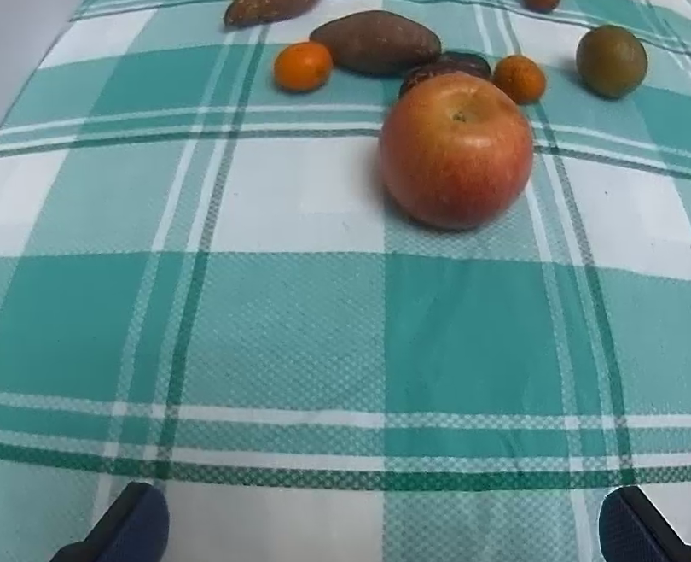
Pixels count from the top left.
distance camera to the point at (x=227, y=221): 238 mm
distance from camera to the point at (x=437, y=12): 358 mm
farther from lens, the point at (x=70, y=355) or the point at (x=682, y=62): the point at (x=682, y=62)
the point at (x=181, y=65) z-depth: 316 mm
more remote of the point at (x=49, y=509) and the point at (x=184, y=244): the point at (x=184, y=244)
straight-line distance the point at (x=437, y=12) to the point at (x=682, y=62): 212 mm
